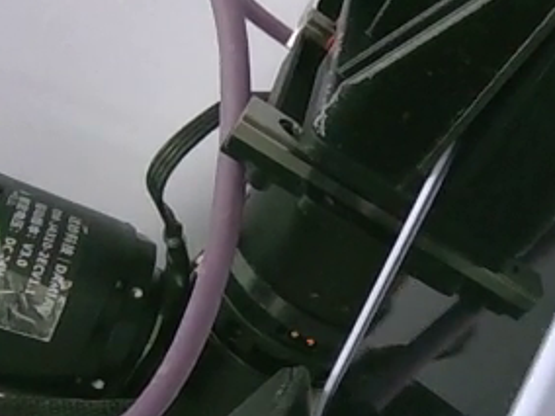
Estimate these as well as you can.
How much depth separates pixel column 423, row 383 from pixel column 298, row 301?
[1] 3.3 in
[2] 29.3 in
[3] 14.2 in
[4] 6.9 in
1
In the actual world, pixel column 69, row 28 is how far from pixel column 298, row 301?
[1] 20.4 in
[2] 43.4 in
[3] 92.0 in
[4] 9.6 in
1
So how far away from us is pixel column 493, row 131 in this picture?
[1] 5.7 in
[2] 1.5 in
[3] 3.6 in
[4] 2.3 in
1
closer to camera: pixel column 487, row 303 or pixel column 69, row 28?
[1] pixel column 487, row 303
[2] pixel column 69, row 28
1
